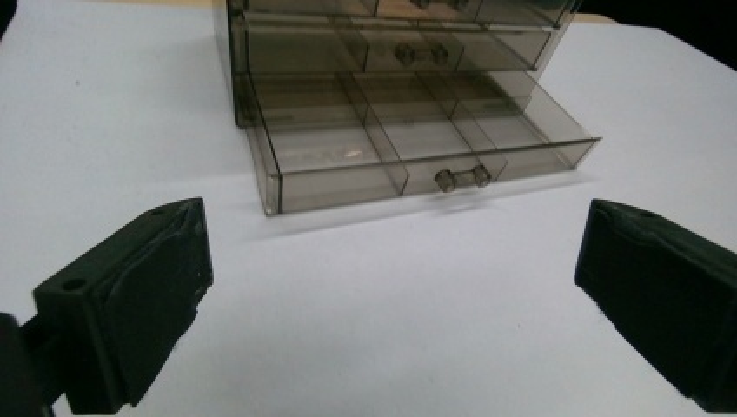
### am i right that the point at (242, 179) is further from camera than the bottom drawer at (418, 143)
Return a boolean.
false

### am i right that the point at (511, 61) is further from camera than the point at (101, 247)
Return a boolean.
true

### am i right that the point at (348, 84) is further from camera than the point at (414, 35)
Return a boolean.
true

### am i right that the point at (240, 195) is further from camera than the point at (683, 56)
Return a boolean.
false

